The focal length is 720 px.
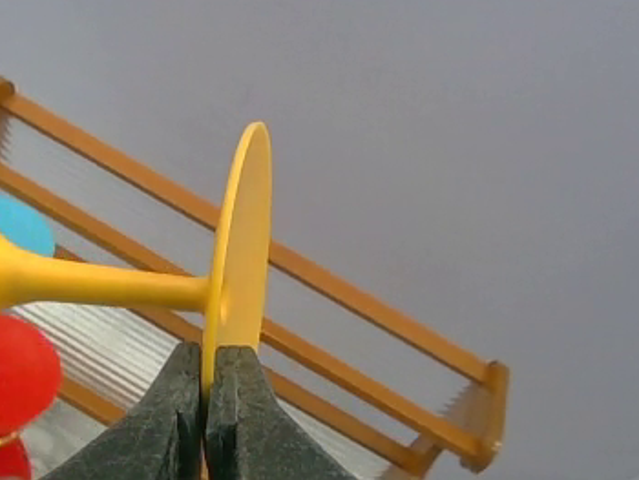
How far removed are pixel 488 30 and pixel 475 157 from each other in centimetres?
11.1

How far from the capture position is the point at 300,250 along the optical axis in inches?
30.31

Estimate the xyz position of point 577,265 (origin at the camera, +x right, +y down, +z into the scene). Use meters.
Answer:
(0.233, 0.024, 0.679)

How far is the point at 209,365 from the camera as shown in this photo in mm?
125

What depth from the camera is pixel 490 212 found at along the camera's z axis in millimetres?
681

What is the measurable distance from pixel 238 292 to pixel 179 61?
0.597 m

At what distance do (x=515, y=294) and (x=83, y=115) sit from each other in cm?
49.2

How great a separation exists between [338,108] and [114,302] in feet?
1.799

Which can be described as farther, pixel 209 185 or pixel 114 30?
pixel 209 185

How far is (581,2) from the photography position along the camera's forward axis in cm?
57.6

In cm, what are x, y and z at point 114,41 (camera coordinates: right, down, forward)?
(-20.9, -20.2, 71.9)

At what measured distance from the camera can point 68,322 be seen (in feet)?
2.672

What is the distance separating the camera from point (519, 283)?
706 mm

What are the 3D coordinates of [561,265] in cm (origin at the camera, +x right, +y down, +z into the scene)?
(22.0, 2.4, 68.3)

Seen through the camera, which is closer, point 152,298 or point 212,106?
point 152,298

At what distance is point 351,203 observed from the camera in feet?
2.372

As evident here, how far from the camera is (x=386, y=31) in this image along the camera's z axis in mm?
632

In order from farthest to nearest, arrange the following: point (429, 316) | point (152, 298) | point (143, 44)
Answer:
point (429, 316), point (143, 44), point (152, 298)

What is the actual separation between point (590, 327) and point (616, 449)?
15.5 centimetres

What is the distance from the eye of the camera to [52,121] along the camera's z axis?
0.596 metres

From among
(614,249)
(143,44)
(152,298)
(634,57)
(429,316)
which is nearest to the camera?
(152,298)

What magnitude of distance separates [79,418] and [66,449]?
1.54 inches

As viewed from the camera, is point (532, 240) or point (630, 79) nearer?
point (630, 79)
